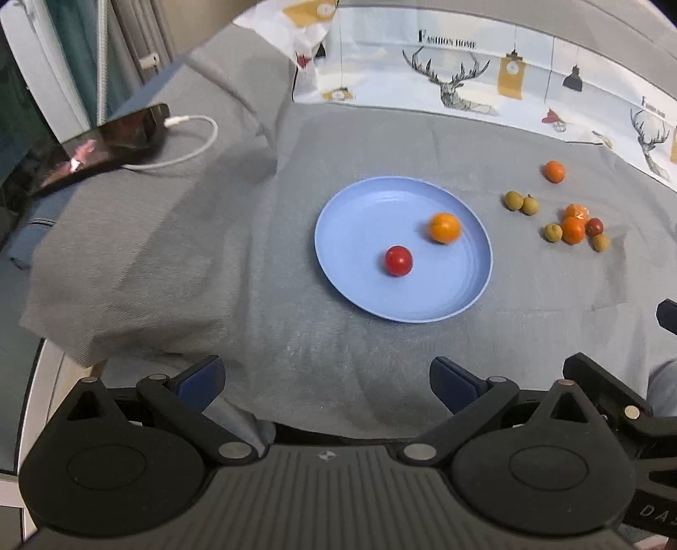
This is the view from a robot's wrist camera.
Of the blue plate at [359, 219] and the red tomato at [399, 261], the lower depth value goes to the red tomato.
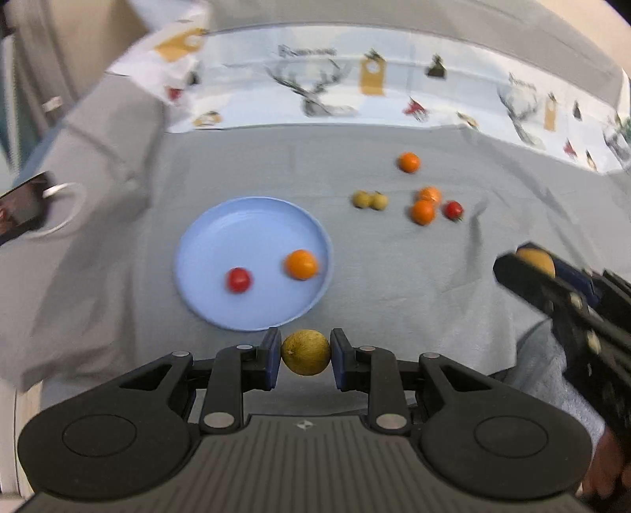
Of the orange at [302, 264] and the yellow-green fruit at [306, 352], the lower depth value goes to the yellow-green fruit.
